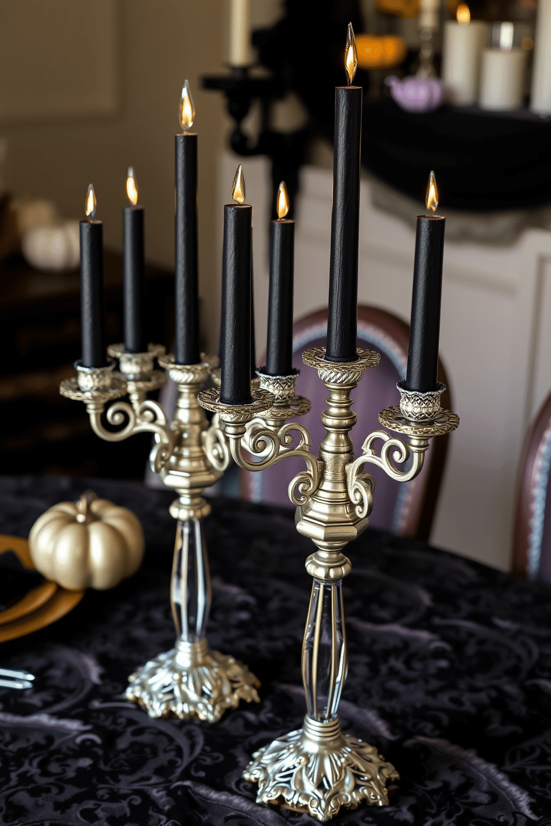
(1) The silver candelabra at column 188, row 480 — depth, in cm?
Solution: 142.6 cm
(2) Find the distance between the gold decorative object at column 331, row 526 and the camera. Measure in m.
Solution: 1.275 m
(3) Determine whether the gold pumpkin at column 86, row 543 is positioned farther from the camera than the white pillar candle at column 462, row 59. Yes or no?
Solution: no
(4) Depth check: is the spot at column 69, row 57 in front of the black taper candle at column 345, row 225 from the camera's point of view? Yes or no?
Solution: no
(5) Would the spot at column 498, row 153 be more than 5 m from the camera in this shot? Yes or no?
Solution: no
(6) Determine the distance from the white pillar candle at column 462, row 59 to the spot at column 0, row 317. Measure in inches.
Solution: 39.0 in
